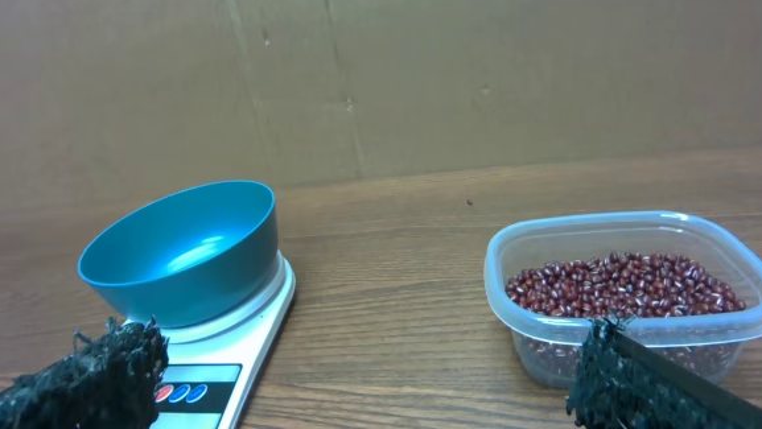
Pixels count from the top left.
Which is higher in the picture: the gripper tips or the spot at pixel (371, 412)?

the gripper tips

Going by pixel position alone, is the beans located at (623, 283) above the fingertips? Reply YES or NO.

YES

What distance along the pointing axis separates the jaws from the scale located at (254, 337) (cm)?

approximately 19.4 cm

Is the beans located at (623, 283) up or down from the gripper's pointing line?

down

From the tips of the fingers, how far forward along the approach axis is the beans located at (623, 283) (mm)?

approximately 177 mm

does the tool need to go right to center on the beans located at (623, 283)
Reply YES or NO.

YES

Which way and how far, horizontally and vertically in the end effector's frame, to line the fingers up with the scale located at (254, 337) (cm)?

10.0 cm to the left and 18.3 cm down

